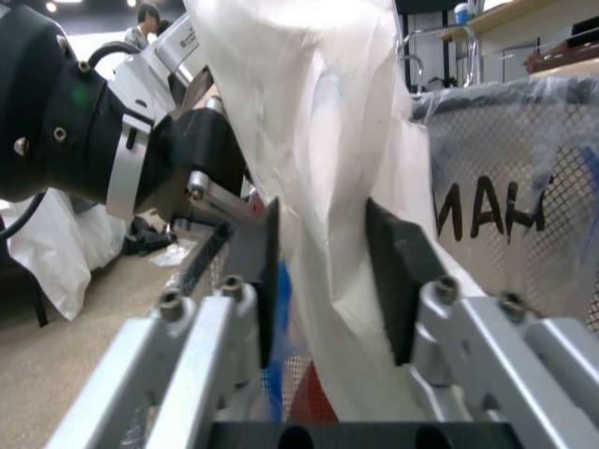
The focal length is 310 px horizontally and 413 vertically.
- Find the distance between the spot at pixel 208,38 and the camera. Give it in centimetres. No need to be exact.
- 13 centimetres
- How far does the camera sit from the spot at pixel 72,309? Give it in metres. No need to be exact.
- 1.12 metres
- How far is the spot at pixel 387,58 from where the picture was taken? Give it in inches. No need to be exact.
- 5 inches
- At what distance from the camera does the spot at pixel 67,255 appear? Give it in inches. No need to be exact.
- 44 inches
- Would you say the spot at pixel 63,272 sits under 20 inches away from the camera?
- no
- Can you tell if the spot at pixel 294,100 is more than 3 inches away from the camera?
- yes
